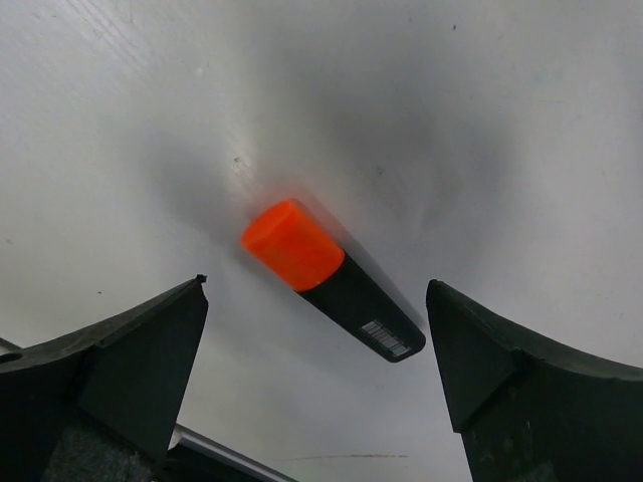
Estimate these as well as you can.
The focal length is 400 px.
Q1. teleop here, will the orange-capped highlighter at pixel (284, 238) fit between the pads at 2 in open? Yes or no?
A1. yes

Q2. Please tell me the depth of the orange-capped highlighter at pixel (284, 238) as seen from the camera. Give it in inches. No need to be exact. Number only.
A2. 6

